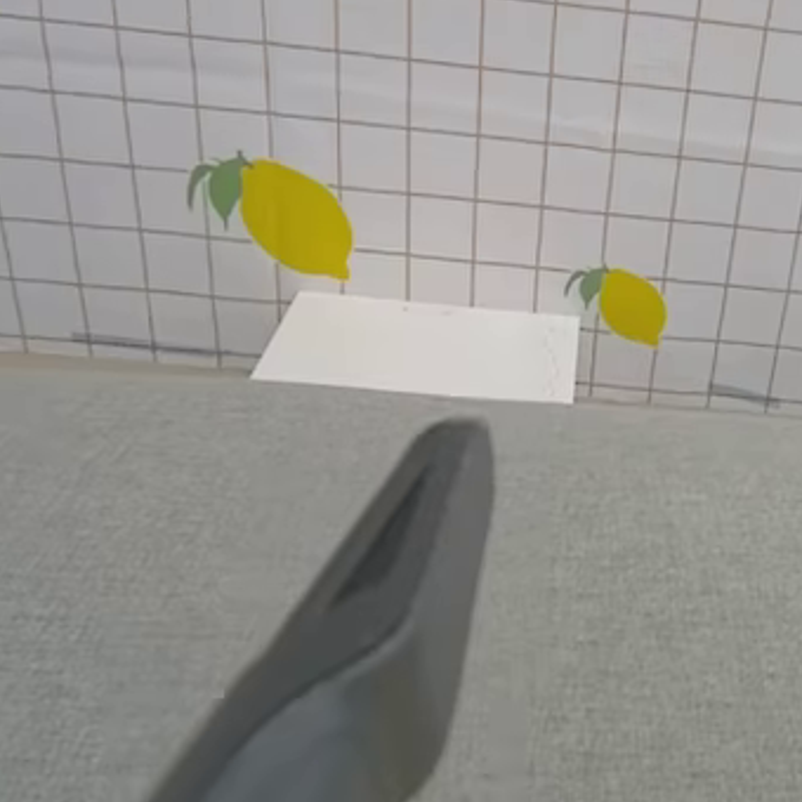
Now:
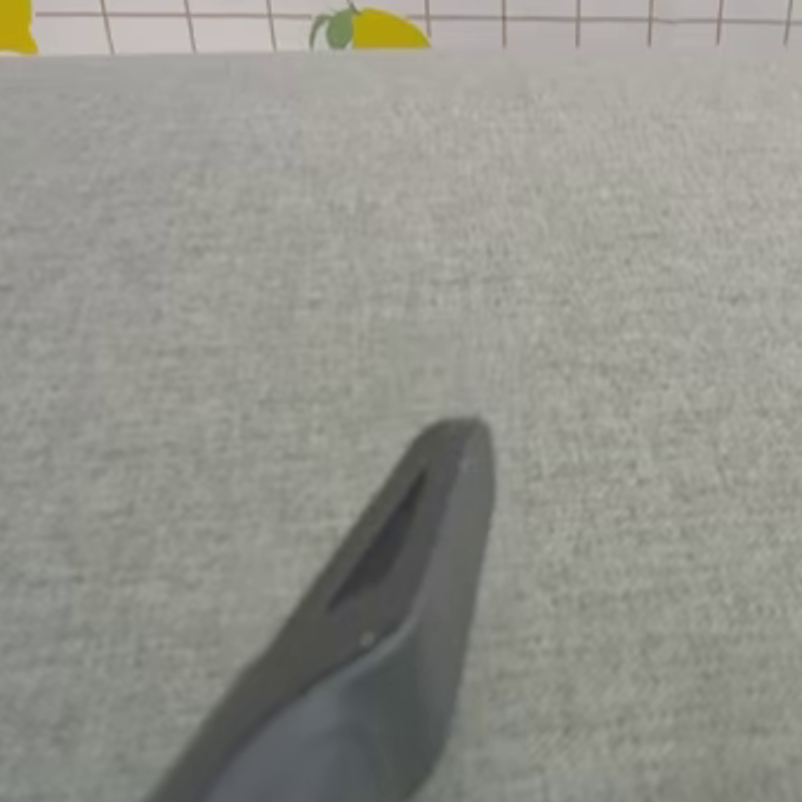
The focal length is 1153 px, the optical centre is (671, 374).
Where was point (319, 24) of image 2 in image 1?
[575, 278]
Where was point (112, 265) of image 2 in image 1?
[643, 630]
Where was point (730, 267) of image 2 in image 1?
out of view
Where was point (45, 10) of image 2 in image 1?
[363, 247]
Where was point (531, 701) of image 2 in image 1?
out of view
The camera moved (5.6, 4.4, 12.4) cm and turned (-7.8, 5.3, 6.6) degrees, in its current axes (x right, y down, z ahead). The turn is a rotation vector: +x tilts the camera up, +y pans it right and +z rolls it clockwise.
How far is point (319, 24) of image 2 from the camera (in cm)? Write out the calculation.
In image 1: (575, 278)
Lens distortion: small
Corrected for the turn = (575, 278) rotated by (7.8, -5.3, -6.6) degrees = (443, 134)
Disparity in x = 443 - 319 = 124 px
Pixels from centre = 443 - 671 = -228 px
Depth = (focal length * move right - pixels from centre * move ahead) / disparity = (1153 * 5.6 - (-228) * 12.4) / 124 = (6456.8 - (-2827.2)) / 124 = 9284 / 124 = 74.9 cm
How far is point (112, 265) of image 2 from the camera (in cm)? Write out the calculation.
In image 1: (643, 630)
Lens distortion: small
Corrected for the turn = (643, 630) rotated by (7.8, -5.3, -6.6) degrees = (558, 478)
Disparity in x = 558 - 112 = 446 px
Pixels from centre = 558 - 671 = -113 px
Depth = (focal length * move right - pixels from centre * move ahead) / disparity = (1153 * 5.6 - (-113) * 12.4) / 446 = (6456.8 - (-1401.2)) / 446 = 7858 / 446 = 17.6 cm
